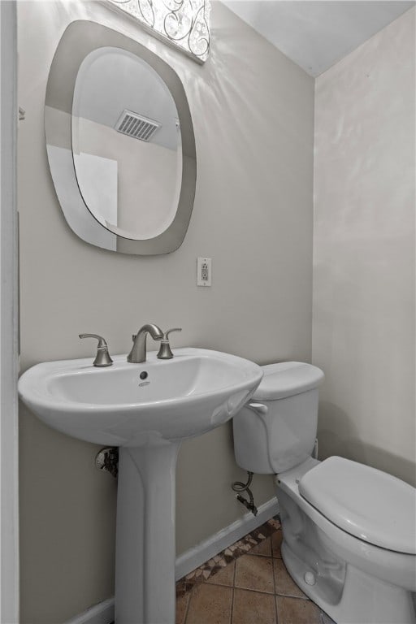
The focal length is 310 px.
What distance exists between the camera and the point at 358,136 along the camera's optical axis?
1.44 metres

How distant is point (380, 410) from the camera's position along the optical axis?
136cm

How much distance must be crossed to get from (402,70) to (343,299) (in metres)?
0.98

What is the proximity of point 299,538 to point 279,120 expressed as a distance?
1.77m

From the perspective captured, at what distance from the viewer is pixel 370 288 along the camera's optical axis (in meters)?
1.41

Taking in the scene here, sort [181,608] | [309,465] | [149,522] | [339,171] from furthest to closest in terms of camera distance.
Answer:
[339,171] > [309,465] > [181,608] > [149,522]

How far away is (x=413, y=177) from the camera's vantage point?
1.26 m

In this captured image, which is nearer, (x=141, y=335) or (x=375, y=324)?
(x=141, y=335)

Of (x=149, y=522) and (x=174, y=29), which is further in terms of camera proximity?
(x=174, y=29)

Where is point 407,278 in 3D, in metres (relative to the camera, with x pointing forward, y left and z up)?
(1.29, -0.83, 0.14)

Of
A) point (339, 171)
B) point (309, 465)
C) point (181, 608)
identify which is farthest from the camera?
point (339, 171)

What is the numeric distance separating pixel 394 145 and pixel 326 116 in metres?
0.43

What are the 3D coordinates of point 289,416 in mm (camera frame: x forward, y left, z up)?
(1145, -302, -386)

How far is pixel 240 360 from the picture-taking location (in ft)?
3.10

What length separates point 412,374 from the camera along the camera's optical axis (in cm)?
127

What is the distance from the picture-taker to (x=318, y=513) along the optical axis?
37.6 inches

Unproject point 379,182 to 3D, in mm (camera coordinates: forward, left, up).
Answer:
(1370, -757, 573)

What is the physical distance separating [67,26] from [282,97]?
38.1 inches

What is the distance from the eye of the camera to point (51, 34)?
0.87 metres

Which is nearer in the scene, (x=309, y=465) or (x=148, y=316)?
(x=148, y=316)

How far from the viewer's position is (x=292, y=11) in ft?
4.19

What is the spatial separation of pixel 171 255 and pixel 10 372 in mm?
848

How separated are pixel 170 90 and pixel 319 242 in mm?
979
